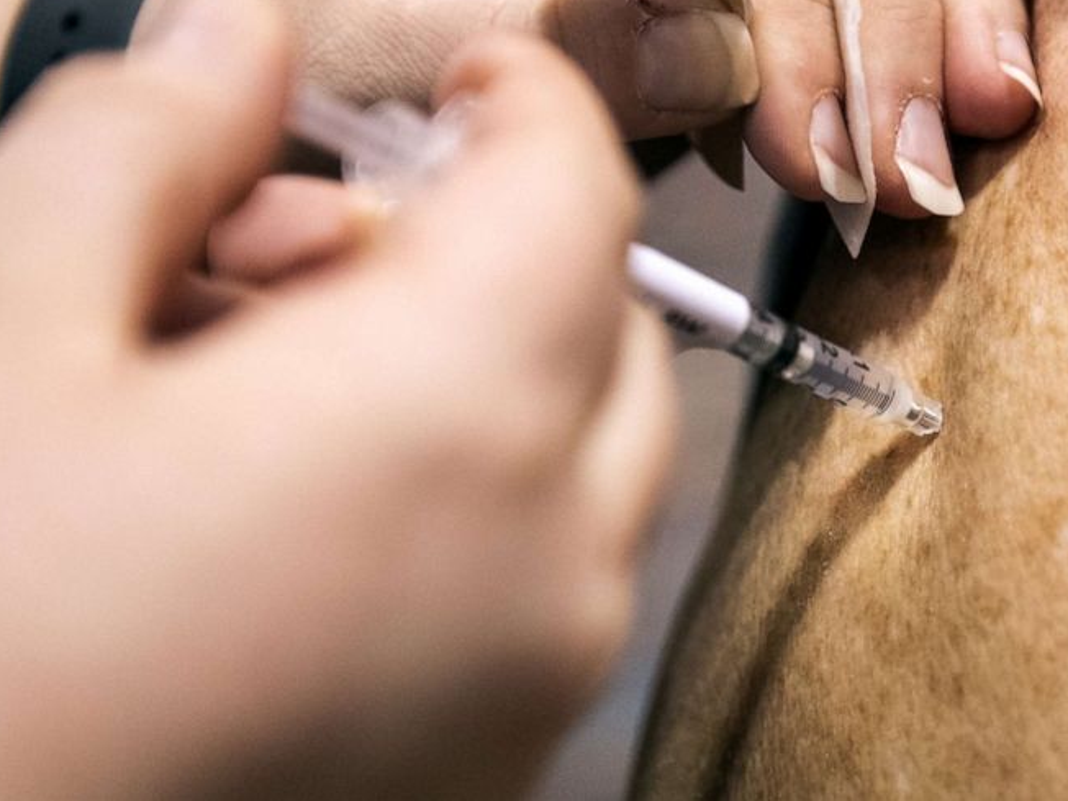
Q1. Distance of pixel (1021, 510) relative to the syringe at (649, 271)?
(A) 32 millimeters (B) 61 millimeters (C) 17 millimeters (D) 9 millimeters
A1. B

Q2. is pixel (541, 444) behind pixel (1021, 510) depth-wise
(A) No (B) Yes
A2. A

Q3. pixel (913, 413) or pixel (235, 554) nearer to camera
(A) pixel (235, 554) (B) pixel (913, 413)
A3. A

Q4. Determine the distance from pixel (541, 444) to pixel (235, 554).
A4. 31 millimeters

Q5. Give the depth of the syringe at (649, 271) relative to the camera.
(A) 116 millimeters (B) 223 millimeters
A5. B

